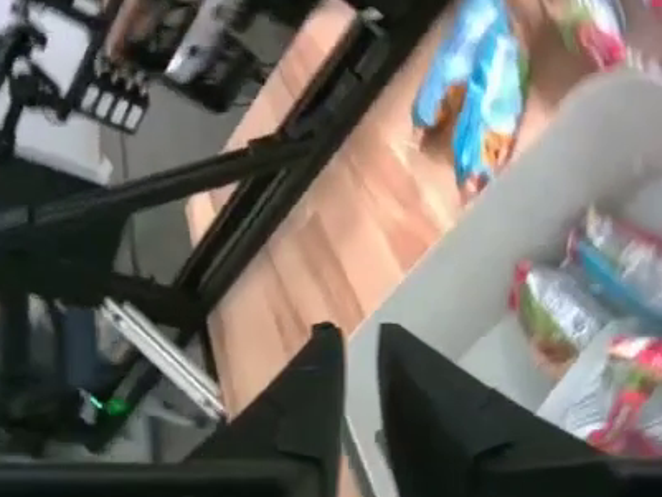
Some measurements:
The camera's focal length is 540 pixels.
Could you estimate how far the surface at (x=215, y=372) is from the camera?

~52.7 centimeters.

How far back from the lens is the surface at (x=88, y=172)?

~326.4 centimeters.

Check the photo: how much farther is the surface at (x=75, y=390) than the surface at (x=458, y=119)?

~31.5 centimeters.

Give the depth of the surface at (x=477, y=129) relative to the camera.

~32.9 centimeters.

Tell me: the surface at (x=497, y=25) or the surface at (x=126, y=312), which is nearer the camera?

The surface at (x=497, y=25).

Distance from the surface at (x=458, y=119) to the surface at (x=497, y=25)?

~6.2 centimeters.

